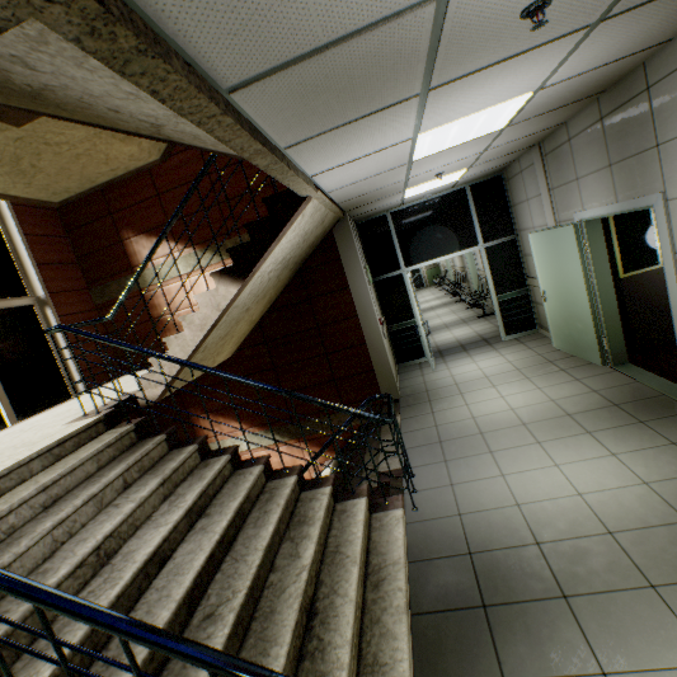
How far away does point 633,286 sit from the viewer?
5.80 m

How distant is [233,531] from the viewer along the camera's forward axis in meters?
3.05

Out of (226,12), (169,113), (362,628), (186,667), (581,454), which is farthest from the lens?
(581,454)

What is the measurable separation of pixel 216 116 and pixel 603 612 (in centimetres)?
344

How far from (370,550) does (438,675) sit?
102cm

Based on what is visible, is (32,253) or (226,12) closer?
(226,12)

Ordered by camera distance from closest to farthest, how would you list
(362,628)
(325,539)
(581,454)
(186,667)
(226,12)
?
(226,12) → (186,667) → (362,628) → (325,539) → (581,454)

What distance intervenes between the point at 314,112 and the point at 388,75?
44 cm

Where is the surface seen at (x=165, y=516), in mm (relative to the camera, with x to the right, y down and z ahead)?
(-1300, 1336, 2960)

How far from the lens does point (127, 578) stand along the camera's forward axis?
7.61ft

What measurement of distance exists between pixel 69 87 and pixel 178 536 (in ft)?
9.66

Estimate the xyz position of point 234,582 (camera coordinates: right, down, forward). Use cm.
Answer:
(-68, 158, 256)

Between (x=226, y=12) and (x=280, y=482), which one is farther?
(x=280, y=482)

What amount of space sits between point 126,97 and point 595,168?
16.3 feet

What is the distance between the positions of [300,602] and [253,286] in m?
3.38

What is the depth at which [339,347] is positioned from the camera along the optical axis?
714 centimetres

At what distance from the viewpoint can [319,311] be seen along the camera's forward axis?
7065 millimetres

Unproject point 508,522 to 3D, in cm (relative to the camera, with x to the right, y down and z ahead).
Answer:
(141, 154, 342)

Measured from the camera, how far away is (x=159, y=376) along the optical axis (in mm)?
4696

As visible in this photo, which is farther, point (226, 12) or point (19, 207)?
point (19, 207)

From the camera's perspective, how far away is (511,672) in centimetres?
227

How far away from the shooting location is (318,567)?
9.74 feet

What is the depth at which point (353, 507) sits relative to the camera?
3642 mm
